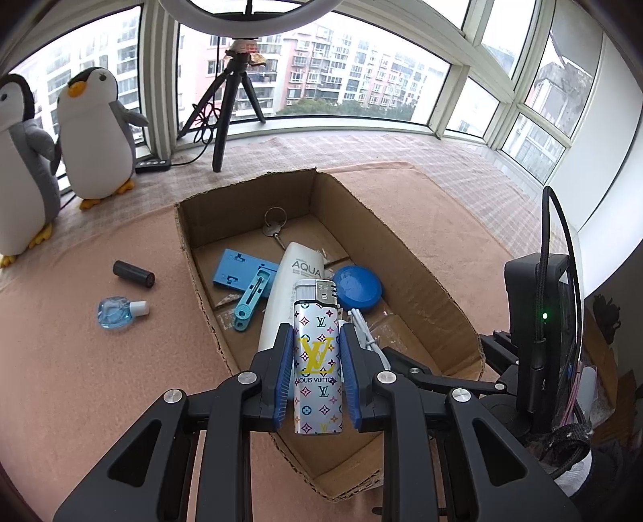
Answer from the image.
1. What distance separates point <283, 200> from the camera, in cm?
Its depth is about 26.7 cm.
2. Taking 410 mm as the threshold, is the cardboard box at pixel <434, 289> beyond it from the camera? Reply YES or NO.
NO.
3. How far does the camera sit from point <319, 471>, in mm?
Roughly 135 mm from the viewpoint.
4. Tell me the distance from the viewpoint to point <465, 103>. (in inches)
Its depth is about 30.3 in.
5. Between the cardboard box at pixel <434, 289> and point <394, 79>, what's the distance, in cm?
My estimate is 66.7 cm.
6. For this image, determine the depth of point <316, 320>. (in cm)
I'd estimate 11.6 cm.
